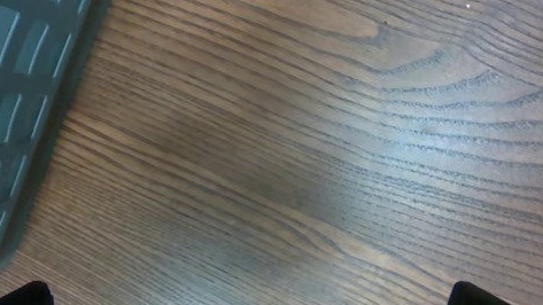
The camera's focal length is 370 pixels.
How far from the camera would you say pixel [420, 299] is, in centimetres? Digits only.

24.1

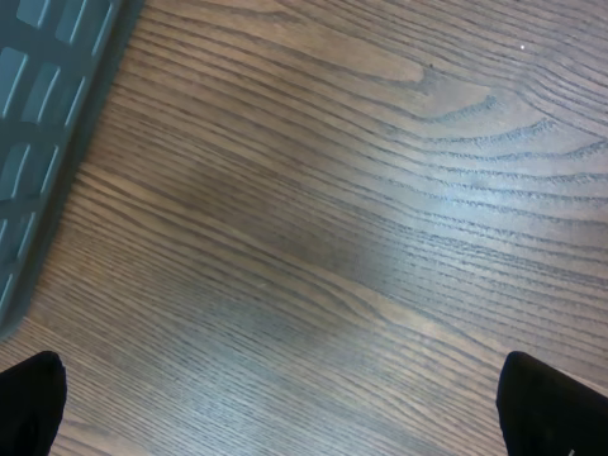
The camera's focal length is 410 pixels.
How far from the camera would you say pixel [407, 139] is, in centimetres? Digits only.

23.2

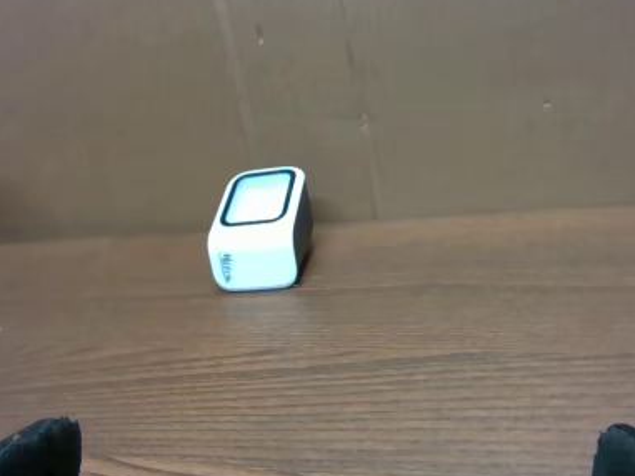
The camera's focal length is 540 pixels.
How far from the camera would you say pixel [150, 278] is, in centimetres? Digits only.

62.0

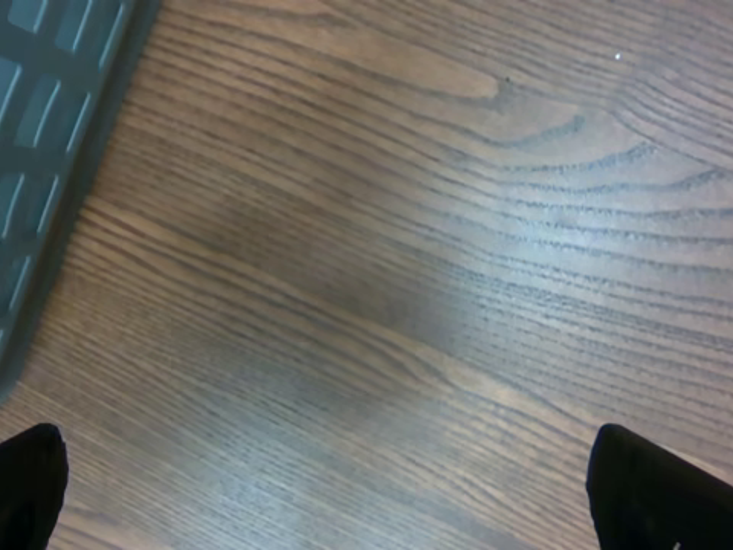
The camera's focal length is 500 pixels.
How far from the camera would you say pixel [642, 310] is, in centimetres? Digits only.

23.7

